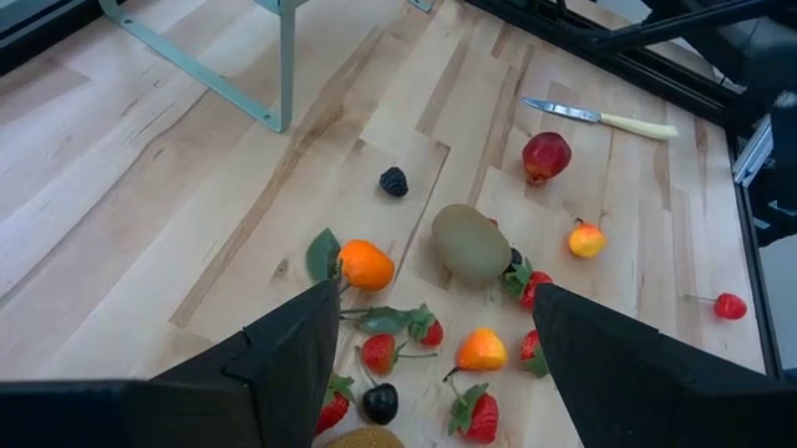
> Quick one: the red cherry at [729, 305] relative to the gripper fingertips, in cm, axes x right, y down, z forward?
(31.1, 5.7, 28.2)
